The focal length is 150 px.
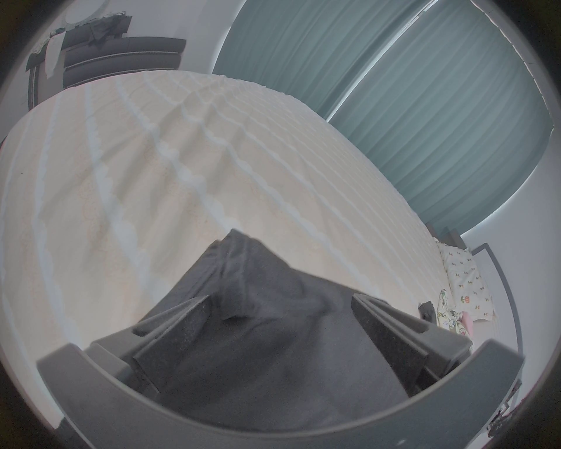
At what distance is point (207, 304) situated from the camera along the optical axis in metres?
0.083

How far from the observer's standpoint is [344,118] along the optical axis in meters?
1.091

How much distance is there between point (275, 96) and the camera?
2.045 feet

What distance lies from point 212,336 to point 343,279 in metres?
0.148

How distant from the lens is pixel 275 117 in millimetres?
377

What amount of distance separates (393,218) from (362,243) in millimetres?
318

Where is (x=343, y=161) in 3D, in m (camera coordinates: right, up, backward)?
(0.212, 0.212, -0.464)

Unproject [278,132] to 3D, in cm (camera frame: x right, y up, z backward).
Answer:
(-0.4, 20.8, -31.3)

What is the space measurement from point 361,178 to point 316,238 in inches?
16.04

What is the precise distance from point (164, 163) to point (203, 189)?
5.4 cm

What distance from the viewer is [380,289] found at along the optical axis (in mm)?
194

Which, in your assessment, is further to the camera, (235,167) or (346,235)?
(346,235)

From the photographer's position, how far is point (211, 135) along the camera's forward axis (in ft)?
0.618

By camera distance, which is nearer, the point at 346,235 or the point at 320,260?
the point at 320,260

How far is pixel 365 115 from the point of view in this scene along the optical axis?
992mm

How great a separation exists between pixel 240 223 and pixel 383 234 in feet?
1.080

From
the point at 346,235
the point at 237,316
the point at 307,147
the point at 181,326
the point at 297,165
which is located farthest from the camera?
the point at 307,147

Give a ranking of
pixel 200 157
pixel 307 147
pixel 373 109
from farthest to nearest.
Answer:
1. pixel 373 109
2. pixel 307 147
3. pixel 200 157

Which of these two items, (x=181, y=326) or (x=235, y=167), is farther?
(x=235, y=167)

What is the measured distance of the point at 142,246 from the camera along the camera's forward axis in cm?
8.5

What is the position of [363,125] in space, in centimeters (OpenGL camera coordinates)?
(71.2, 84.0, -104.6)

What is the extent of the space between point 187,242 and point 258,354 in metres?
0.095

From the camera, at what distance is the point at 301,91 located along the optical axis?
110.6cm
